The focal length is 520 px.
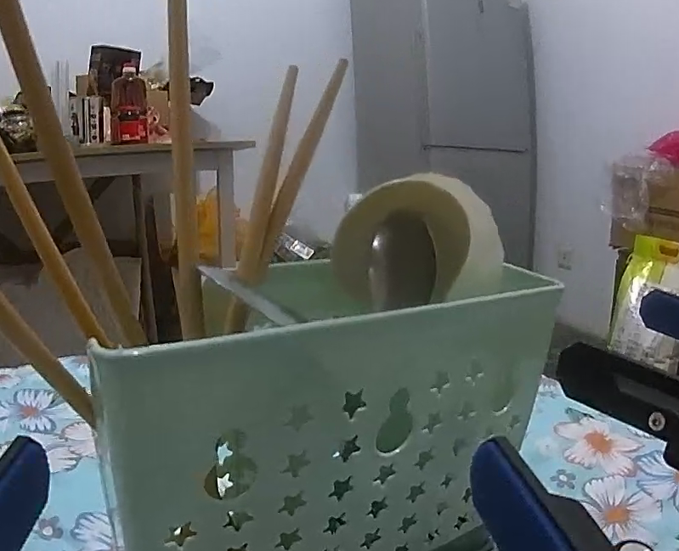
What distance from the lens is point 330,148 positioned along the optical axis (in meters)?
2.418

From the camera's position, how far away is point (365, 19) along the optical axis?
2.220 metres

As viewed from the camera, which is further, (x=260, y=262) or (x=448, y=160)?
(x=448, y=160)

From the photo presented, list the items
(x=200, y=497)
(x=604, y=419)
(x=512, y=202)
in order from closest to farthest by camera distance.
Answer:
(x=200, y=497) → (x=604, y=419) → (x=512, y=202)

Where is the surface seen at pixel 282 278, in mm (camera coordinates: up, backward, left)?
(-1, -199, 22)

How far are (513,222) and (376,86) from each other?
2.770 feet

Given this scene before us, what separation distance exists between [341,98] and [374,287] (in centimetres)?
234.8

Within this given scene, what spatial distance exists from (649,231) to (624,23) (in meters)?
0.935

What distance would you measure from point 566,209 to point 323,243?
1.118 meters

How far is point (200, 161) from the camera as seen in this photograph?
980 millimetres

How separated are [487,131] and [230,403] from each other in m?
2.145

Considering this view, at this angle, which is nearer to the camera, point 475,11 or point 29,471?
point 29,471

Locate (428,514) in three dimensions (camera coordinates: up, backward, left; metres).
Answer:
(-0.096, -0.197, -0.039)

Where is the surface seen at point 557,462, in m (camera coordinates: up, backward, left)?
(-0.113, -0.294, -0.141)

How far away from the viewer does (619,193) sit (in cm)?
155.7

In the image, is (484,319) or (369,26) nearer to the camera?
(484,319)

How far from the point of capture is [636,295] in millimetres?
1401

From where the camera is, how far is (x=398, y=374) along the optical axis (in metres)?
0.160

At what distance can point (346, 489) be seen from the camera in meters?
0.163

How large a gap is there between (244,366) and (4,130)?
1.208 metres

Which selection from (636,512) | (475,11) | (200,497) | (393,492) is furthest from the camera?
(475,11)

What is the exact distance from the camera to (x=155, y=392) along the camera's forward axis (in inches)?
4.54

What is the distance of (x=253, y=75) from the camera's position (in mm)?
2221
